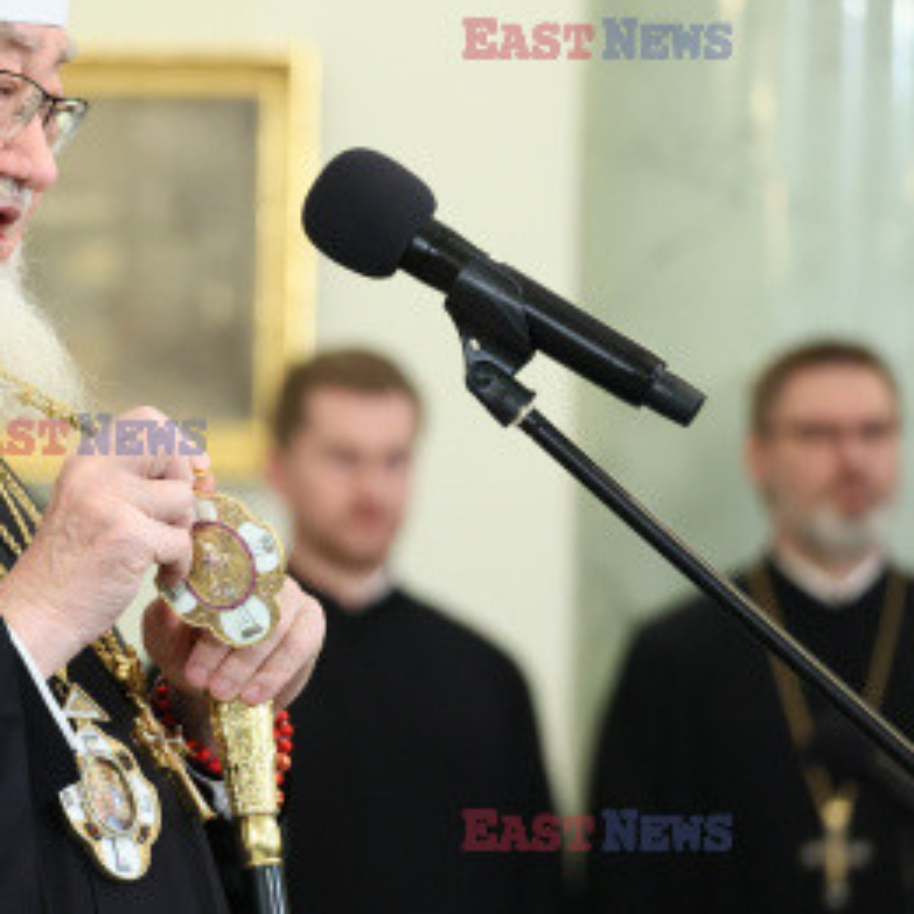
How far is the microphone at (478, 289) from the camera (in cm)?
438.3
